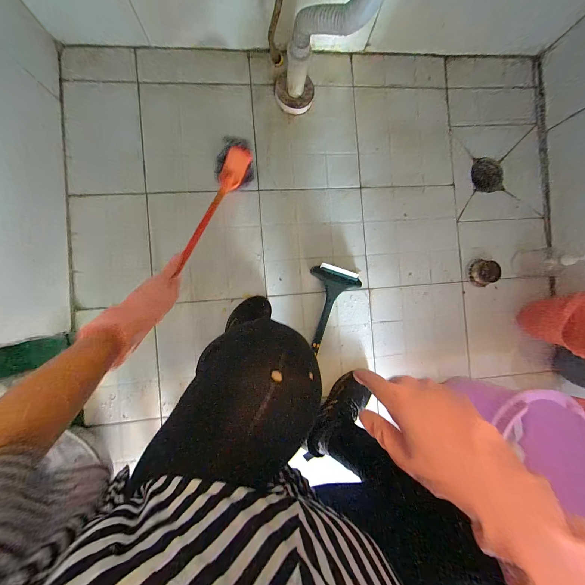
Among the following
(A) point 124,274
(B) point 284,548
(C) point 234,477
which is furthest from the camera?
(A) point 124,274

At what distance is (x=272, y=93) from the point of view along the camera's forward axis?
713 millimetres

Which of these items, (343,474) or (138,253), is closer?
(343,474)

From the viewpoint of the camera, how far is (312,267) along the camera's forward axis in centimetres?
71.6

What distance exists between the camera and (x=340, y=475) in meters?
0.575

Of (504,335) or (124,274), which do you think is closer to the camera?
(124,274)

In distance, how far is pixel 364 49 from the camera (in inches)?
29.71

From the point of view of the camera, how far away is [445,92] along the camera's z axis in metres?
0.805

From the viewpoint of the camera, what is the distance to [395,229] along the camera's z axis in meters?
0.761

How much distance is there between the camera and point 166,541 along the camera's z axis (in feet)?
0.539

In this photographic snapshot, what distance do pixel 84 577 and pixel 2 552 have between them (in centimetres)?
7.5

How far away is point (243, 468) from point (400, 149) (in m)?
0.903

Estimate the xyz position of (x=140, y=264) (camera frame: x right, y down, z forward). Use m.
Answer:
(-0.412, -0.076, 0.677)

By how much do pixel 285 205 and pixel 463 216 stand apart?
1.994 ft

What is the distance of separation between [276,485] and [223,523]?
0.059 meters

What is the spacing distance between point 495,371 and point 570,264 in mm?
370

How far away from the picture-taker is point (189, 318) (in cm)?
67.4

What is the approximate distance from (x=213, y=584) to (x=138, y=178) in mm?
820

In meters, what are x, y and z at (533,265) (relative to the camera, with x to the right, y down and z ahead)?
(0.771, -0.085, 0.798)

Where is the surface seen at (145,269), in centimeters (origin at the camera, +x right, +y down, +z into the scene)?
(-40.4, -6.3, 68.6)

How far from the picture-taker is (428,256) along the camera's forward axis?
765 mm

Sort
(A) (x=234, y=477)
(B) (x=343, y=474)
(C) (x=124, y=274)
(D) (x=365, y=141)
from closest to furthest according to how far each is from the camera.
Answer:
(A) (x=234, y=477) → (B) (x=343, y=474) → (C) (x=124, y=274) → (D) (x=365, y=141)

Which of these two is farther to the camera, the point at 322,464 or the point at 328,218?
the point at 328,218
